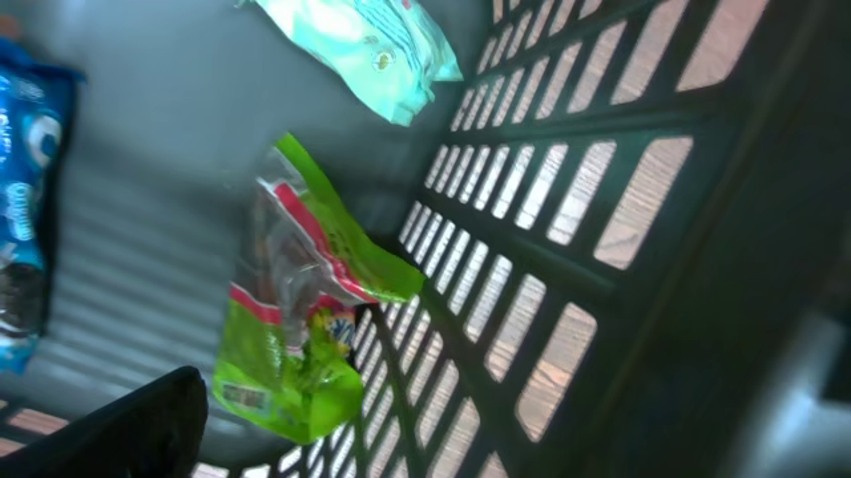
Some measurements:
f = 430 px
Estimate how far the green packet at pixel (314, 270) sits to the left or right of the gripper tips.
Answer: 55 mm left
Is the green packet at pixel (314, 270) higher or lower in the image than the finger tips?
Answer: Higher
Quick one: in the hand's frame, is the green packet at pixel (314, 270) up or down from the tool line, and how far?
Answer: 34 mm down
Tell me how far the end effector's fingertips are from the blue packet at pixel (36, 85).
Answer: 254 mm
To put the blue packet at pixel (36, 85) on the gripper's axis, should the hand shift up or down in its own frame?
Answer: Up
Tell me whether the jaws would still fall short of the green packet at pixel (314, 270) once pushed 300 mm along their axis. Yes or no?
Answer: No
